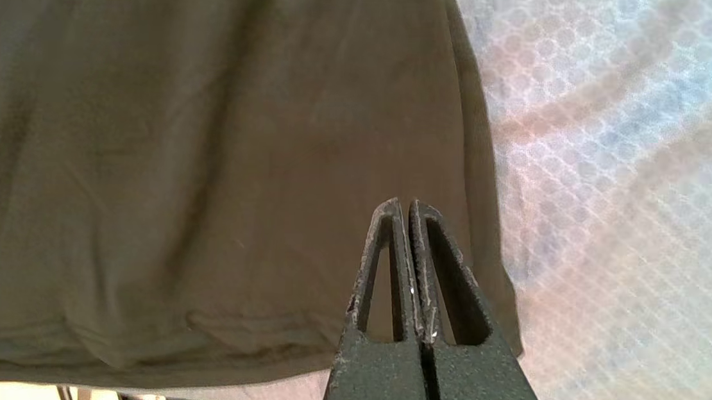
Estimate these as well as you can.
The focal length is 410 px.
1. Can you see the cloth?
yes
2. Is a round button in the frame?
no
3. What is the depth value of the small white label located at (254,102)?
The camera can't see the small white label from here.
